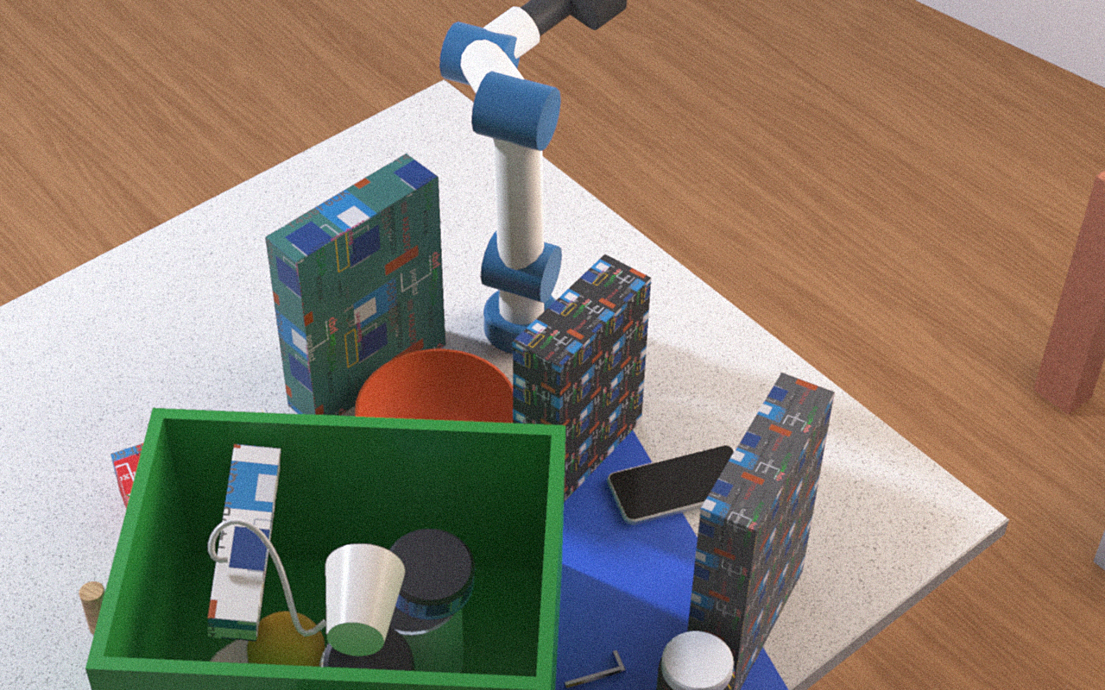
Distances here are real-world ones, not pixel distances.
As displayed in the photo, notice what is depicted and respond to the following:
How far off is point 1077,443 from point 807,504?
1.527 m

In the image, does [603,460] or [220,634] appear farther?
[603,460]

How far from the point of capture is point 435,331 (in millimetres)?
2164

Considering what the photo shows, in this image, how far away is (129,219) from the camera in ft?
11.807

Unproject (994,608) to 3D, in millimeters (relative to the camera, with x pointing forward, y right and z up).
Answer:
(3000, 700, -418)

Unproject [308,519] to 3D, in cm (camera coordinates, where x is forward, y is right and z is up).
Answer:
(192.6, -24.8, -17.8)

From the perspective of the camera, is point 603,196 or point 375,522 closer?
point 375,522

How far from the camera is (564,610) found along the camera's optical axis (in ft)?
6.364

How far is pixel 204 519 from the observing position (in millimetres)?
1934

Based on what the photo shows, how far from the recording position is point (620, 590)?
77.08 inches

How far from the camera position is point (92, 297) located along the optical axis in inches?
88.29

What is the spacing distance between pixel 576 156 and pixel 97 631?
2.224 metres

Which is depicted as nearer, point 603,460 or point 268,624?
point 268,624

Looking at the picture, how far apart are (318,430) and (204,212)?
2.015 ft

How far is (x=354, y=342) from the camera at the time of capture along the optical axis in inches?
81.15

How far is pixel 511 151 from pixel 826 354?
1.522 metres

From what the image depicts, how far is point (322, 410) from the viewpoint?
2087mm
